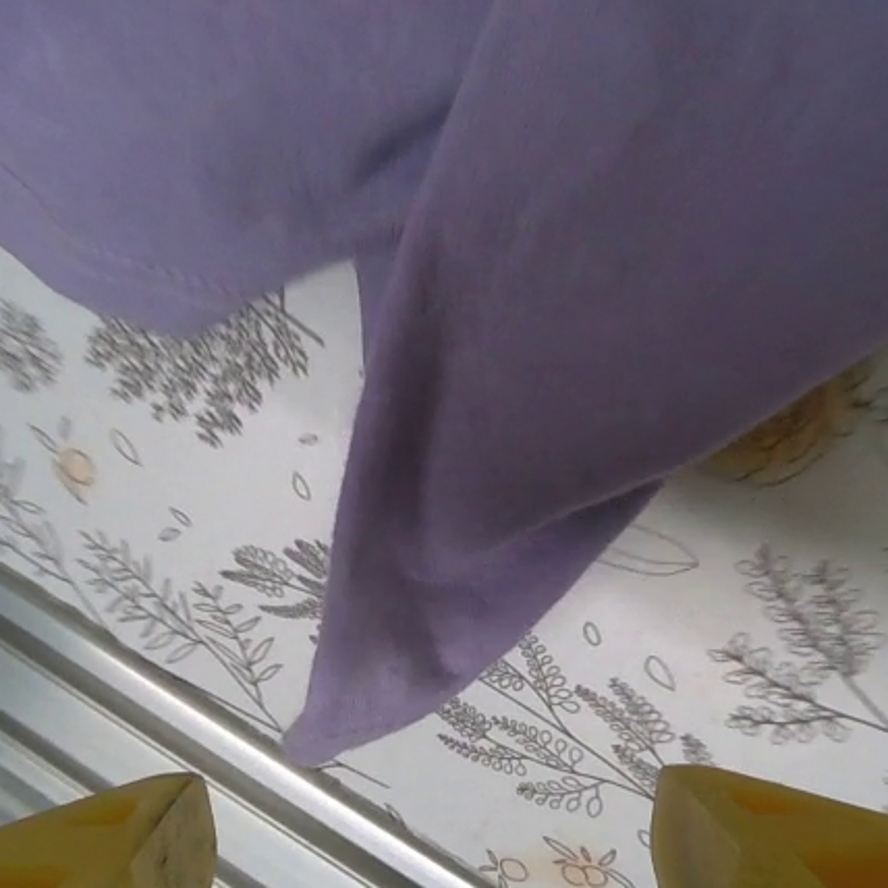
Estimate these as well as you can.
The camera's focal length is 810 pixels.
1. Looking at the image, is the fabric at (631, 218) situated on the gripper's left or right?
Easy: right.
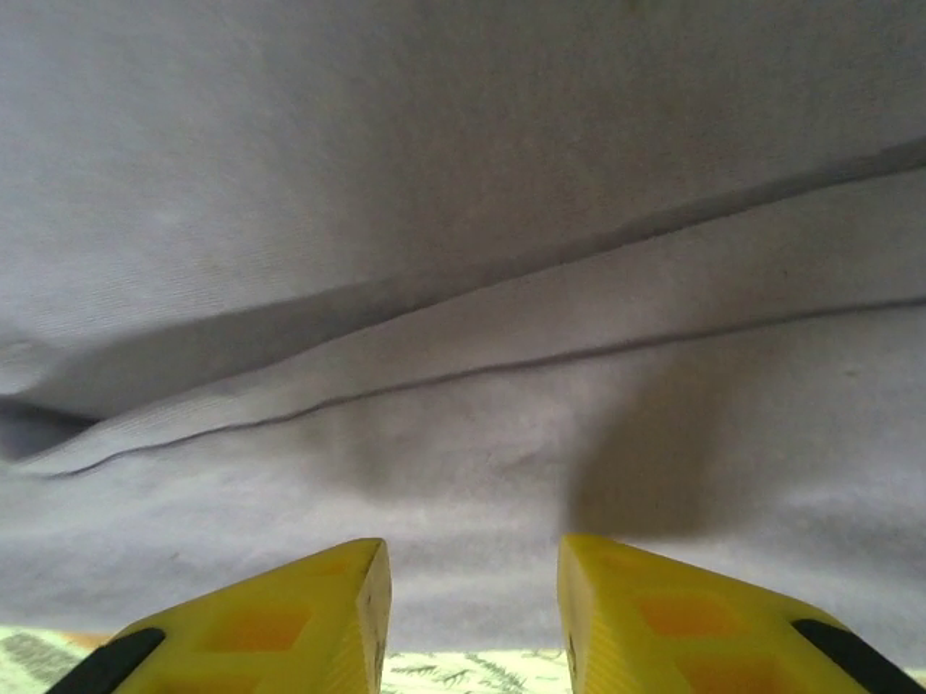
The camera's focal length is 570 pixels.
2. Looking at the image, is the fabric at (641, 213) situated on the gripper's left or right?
Easy: right.
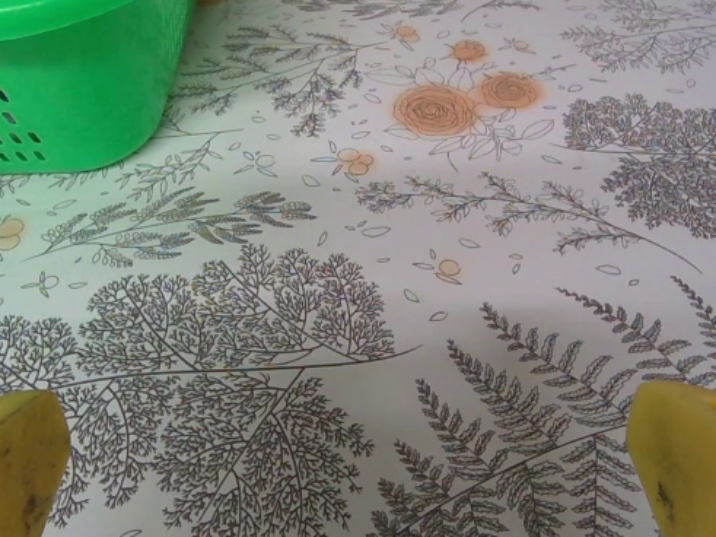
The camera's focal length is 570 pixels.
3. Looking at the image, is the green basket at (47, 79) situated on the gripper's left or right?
Easy: left.
